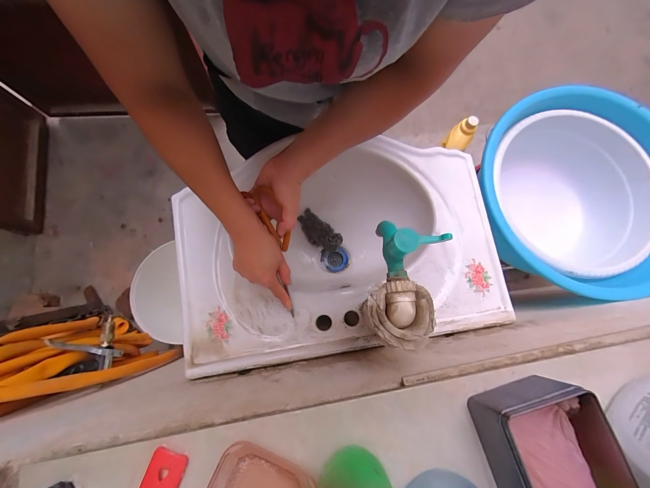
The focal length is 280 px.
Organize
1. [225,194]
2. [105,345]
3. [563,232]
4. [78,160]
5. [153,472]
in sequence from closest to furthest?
[153,472] → [225,194] → [105,345] → [563,232] → [78,160]

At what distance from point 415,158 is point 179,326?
786 millimetres

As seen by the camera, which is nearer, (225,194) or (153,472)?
(153,472)

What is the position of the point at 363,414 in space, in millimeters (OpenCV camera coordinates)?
(38, 167, 273)

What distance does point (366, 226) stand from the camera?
2.067ft

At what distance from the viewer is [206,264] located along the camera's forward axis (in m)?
0.515

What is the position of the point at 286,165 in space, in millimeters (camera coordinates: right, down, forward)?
(-56, -114, 407)

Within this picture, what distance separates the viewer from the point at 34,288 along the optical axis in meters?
1.232

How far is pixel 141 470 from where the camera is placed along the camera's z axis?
0.255m

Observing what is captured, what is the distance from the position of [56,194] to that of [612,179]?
214.7 centimetres

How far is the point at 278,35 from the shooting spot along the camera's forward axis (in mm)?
242

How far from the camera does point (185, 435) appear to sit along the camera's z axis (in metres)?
0.265

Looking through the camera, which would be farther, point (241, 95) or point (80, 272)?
point (80, 272)

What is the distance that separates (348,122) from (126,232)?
4.520 feet

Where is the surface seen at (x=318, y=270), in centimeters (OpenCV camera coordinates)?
(-1.5, 6.1, 64.0)

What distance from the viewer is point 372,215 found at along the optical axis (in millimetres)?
623

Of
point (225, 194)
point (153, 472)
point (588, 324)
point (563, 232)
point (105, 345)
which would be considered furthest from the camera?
point (563, 232)

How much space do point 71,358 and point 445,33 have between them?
807 mm

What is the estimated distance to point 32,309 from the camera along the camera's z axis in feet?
3.887

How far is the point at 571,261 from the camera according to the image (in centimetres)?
71.3

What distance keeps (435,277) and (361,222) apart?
201mm

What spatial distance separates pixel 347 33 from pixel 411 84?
149mm

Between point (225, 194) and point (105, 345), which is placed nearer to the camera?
point (225, 194)
